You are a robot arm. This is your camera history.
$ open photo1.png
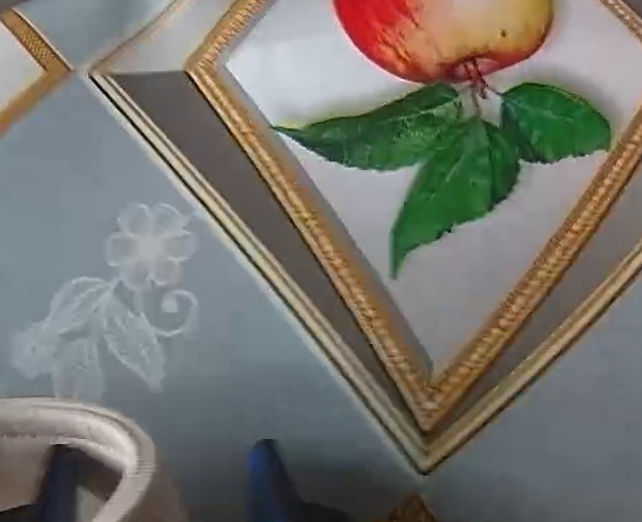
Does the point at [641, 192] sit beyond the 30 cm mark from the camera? No.
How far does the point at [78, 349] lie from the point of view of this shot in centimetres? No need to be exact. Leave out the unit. 12
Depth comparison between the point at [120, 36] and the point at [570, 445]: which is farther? point at [120, 36]
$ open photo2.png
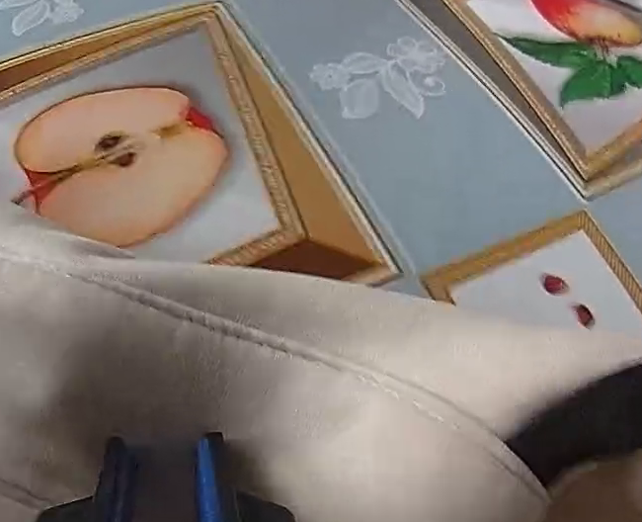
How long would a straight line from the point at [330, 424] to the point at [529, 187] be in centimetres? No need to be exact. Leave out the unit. 10
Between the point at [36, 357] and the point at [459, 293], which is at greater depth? point at [459, 293]
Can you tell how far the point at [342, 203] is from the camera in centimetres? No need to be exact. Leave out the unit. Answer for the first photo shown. 12
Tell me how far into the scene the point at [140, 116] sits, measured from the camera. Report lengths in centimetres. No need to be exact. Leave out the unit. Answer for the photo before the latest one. 13
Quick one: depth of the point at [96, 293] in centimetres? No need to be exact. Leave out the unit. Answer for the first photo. 12
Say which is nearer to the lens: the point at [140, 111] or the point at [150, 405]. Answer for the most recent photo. point at [150, 405]
